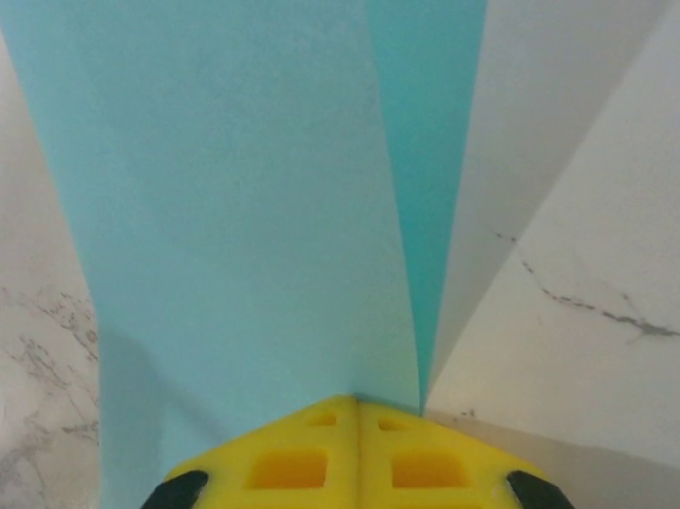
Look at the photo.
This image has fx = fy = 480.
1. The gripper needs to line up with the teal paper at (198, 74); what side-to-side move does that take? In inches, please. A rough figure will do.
1 in left
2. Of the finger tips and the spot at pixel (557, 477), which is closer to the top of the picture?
the finger tips
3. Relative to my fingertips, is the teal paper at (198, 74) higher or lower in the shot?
higher
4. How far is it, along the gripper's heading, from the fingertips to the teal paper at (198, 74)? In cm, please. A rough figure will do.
2 cm
